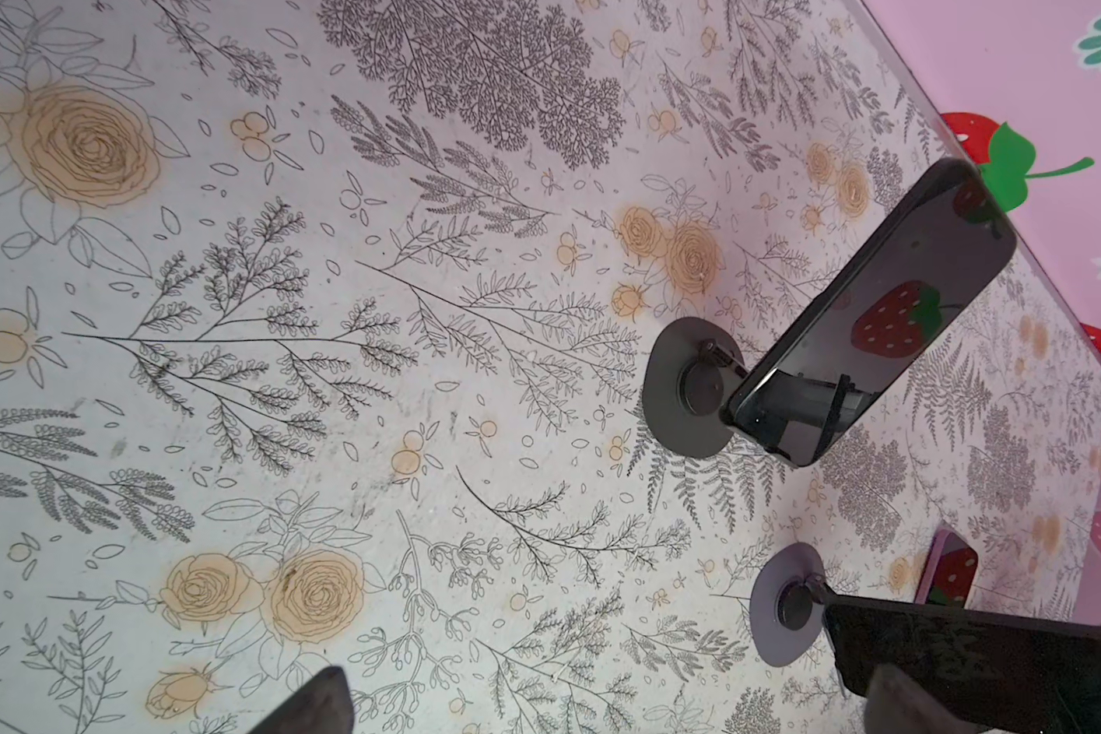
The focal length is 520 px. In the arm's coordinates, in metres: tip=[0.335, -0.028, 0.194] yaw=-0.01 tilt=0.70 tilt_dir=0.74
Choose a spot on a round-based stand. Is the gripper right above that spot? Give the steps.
Round-based stand: at (781, 605)
Where the gripper would land: (418, 501)
Error right in the picture ≈ 0.242 m
Error up in the picture ≈ -0.095 m
Picture right, in the arm's axes = (cos(yaw), sin(yaw)) = (cos(-0.01), sin(-0.01)) = (1.000, -0.010)
Picture up, in the arm's axes = (-sin(yaw), cos(yaw)) = (0.010, 1.000)
Move = error right × picture right + error up × picture up = 0.242 × (1.000, -0.010) + (-0.095) × (0.010, 1.000) = (0.241, -0.097) m
New position = tip + move = (0.335, -0.028) + (0.241, -0.097) = (0.576, -0.125) m
Length of the move = √(0.241² + (-0.097)²) = 0.260 m
Lined up (within 0.02 m)? 0.260 ≥ 0.02, so no
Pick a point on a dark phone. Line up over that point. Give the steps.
Dark phone: at (941, 245)
Where the gripper would land: (418, 501)
Error right in the picture ≈ 0.199 m
Error up in the picture ≈ 0.110 m
Picture right, in the arm's axes = (cos(yaw), sin(yaw)) = (cos(-0.01), sin(-0.01)) = (1.000, -0.010)
Picture up, in the arm's axes = (-sin(yaw), cos(yaw)) = (0.010, 1.000)
Move = error right × picture right + error up × picture up = 0.199 × (1.000, -0.010) + 0.110 × (0.010, 1.000) = (0.200, 0.108) m
New position = tip + move = (0.335, -0.028) + (0.200, 0.108) = (0.535, 0.080) m
Length of the move = √(0.200² + 0.108²) = 0.227 m
Lined up before moving (within 0.02 m)? 0.227 ≥ 0.02, so no
